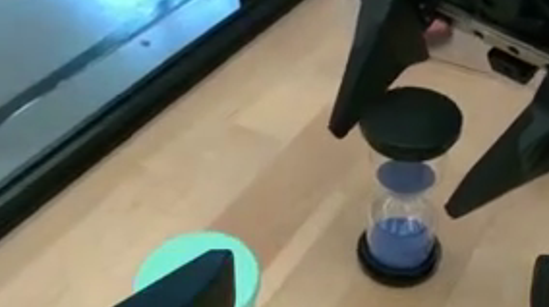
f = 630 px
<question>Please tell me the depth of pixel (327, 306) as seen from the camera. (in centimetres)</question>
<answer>Approximately 32.5 cm.</answer>
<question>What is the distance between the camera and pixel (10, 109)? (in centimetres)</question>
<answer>194.6 cm or so.</answer>
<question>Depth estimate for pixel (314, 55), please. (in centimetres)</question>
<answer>50.5 cm or so.</answer>
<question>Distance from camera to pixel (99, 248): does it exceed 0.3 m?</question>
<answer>Yes</answer>
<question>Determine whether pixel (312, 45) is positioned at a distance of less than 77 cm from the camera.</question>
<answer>Yes</answer>
